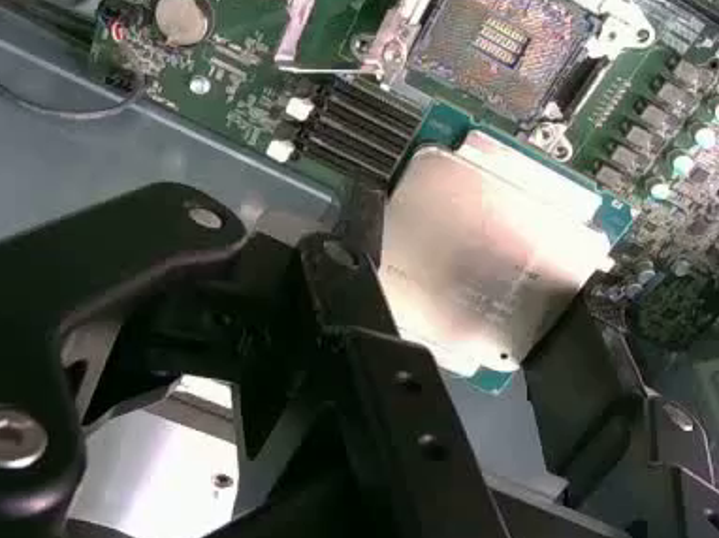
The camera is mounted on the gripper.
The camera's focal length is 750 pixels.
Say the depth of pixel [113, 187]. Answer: 27.1 cm
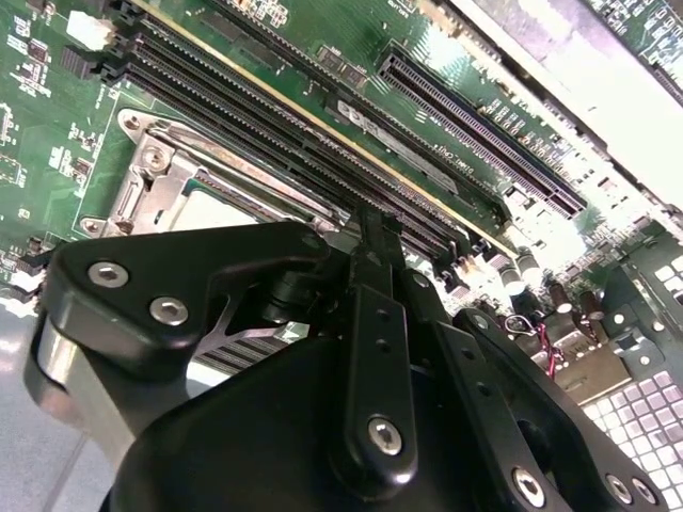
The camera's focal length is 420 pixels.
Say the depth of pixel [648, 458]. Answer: 15.5 cm
